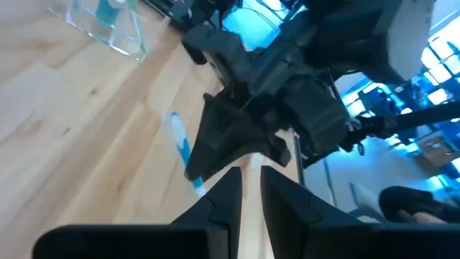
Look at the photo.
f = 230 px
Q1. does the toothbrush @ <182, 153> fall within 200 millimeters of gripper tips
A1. No.

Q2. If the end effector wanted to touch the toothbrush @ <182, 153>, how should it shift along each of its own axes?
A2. Left: 87 millimeters, down: 100 millimeters and forward: 233 millimeters.

